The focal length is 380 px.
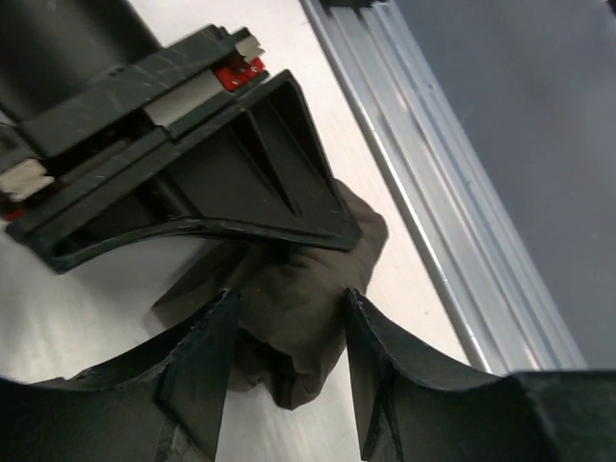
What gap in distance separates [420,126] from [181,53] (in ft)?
0.718

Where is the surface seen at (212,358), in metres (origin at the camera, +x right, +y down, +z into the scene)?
(-0.028, 0.035, 0.104)

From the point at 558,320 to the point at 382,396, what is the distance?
0.255 meters

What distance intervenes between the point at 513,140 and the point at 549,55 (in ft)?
0.541

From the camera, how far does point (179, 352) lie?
8.5 cm

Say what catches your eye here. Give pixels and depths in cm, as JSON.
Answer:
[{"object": "underwear", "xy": [294, 323], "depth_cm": 14.5}]

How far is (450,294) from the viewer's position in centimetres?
24.5

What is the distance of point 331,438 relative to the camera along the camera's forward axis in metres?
0.186

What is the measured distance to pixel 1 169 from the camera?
0.276ft

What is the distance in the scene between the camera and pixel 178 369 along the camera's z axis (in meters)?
0.078

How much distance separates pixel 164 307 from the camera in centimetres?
17.3

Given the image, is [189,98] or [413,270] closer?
[189,98]

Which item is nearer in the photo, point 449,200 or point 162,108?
point 162,108

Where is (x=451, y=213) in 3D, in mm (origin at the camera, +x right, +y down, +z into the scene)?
(99, -15, 270)

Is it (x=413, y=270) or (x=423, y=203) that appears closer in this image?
(x=413, y=270)

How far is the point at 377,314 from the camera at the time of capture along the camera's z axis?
116mm

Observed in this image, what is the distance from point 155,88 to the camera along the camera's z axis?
3.99 inches

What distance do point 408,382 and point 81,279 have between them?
15.7 centimetres
